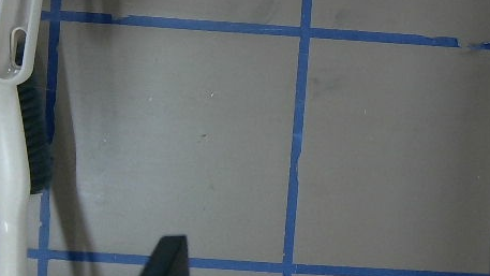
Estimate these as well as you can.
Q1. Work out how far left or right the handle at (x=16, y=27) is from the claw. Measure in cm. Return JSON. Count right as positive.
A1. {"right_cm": -24.8}

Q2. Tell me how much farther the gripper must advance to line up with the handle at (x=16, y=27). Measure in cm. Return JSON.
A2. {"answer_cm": 25.3}

